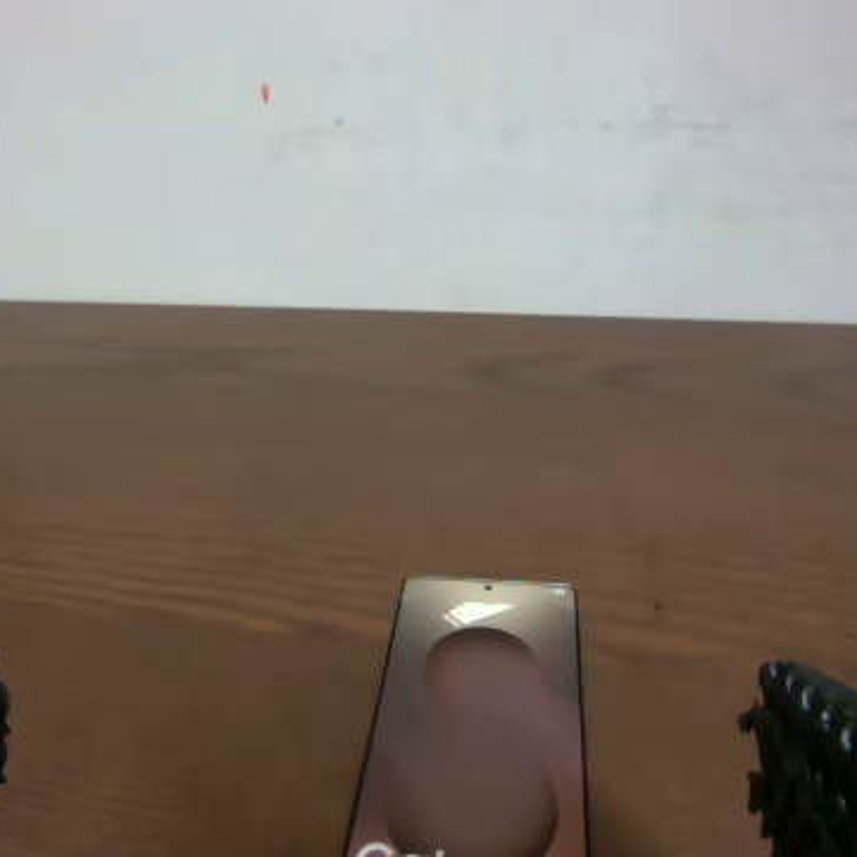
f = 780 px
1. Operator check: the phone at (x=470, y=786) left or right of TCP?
Right.
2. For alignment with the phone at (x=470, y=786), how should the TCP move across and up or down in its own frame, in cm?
Right: 2.6cm, then down: 15.1cm.
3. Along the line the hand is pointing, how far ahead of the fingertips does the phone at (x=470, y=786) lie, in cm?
About 11.1cm.
